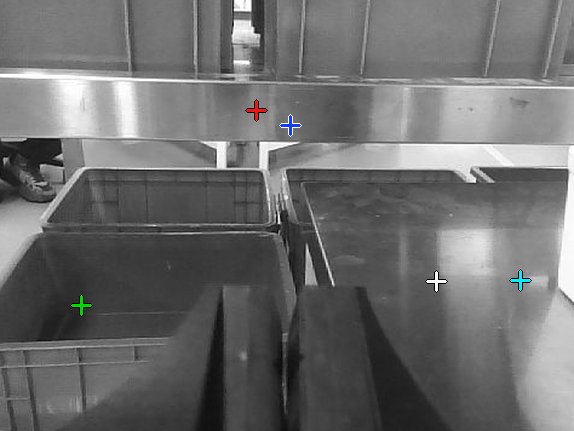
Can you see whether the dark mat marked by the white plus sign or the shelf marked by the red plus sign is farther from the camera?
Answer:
shelf
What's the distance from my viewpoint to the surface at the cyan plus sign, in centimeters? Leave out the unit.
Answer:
45.4
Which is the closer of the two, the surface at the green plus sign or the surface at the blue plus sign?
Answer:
surface at the blue plus sign
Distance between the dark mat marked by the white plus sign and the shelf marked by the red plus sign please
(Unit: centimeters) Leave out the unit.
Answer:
24.0
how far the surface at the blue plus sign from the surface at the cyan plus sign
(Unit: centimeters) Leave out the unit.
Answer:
25.1
